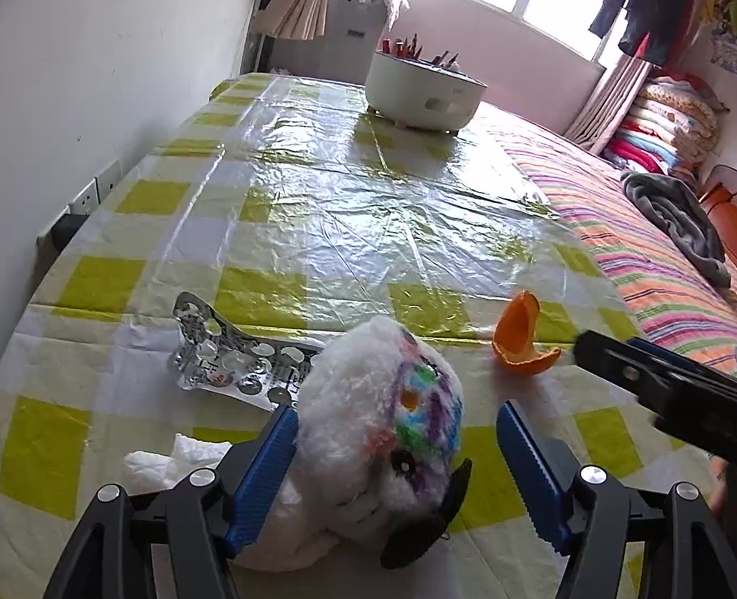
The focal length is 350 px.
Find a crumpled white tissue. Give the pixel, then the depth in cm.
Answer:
(169,462), 10.3 cm

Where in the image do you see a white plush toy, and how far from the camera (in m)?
[380, 436], 0.107 m

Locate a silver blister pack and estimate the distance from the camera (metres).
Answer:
(232, 362), 0.169 metres

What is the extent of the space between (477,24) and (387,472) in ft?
8.85

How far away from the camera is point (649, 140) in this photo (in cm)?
173.2

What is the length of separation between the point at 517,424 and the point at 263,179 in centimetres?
30.0

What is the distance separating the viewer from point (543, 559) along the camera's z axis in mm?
123

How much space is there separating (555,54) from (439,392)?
2.93 meters

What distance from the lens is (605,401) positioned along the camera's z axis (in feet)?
0.70

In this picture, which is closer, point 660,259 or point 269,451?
point 269,451

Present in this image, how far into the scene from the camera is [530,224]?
15.64 inches

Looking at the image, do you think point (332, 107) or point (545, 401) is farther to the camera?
point (332, 107)

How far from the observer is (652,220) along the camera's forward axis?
72.2cm

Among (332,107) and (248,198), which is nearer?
(248,198)

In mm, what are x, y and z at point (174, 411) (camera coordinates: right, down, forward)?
(-93, 51, 142)

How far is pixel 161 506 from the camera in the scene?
0.07 metres

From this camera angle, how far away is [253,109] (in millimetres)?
461

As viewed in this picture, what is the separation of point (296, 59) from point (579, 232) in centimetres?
173.7

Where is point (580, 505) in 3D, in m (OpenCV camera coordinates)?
(0.049, 0.048, 0.061)

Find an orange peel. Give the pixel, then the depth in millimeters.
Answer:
(520, 336), 202 millimeters

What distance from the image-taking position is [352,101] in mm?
615
